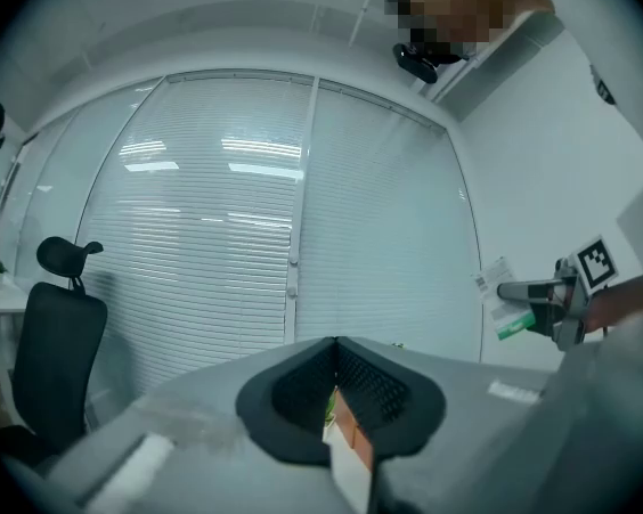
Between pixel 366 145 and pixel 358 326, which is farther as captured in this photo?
pixel 366 145

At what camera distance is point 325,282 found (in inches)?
24.43

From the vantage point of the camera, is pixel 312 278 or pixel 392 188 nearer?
pixel 312 278

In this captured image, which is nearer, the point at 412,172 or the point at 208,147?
the point at 208,147

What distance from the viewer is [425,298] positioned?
2.274 ft

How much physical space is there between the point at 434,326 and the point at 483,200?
0.91m

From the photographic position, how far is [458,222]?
80.0cm

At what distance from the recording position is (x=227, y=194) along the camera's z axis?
0.58 m

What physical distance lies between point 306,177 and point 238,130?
391mm

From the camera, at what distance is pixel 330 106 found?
736 mm

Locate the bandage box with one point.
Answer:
(511, 307)

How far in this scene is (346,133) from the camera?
0.73 meters

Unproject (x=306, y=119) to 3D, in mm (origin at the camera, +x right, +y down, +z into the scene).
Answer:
(-79, -666, 685)

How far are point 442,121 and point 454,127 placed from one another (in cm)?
13.9

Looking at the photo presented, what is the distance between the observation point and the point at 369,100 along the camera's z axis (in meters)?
0.81

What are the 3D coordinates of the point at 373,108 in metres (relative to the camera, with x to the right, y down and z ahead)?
(0.310, -0.889, 0.798)

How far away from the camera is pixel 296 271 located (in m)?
0.60

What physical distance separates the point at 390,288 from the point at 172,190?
37.77 inches
